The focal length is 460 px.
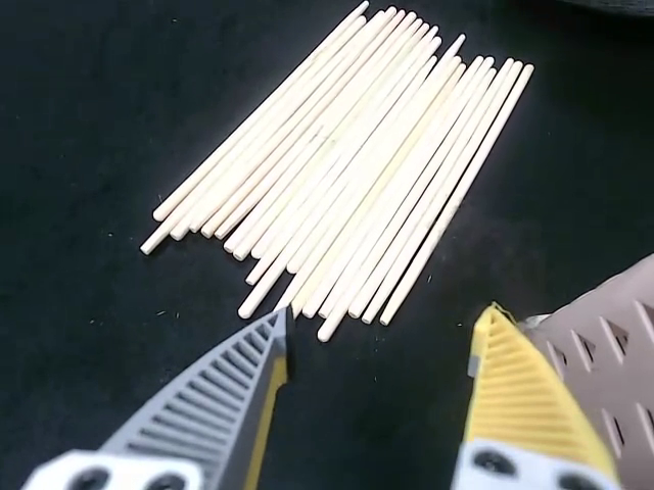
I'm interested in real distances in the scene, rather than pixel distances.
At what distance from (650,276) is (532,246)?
0.097 metres

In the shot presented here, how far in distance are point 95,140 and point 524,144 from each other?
0.222 m

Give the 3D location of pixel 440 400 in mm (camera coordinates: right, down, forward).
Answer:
(51, 66, 191)

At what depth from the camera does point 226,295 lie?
0.199 m

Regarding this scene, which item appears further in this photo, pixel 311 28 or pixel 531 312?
pixel 311 28

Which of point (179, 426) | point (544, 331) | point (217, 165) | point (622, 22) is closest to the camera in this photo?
point (179, 426)

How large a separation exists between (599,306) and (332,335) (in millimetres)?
98

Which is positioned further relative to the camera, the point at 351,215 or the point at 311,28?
the point at 311,28

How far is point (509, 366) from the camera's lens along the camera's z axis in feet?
0.375

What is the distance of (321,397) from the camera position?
0.186m

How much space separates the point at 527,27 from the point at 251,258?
235 mm

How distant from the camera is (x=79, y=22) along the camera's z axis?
0.847 feet

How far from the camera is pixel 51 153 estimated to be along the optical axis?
0.220 meters

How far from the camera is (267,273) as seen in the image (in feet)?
0.667

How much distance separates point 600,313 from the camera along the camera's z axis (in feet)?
0.484

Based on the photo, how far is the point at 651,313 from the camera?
0.128m

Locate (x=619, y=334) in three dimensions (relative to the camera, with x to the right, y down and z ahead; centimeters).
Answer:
(9.1, 2.9, 14.0)

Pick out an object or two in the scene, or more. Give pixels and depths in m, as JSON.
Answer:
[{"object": "beige slotted basket", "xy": [612, 338], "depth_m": 0.142}]
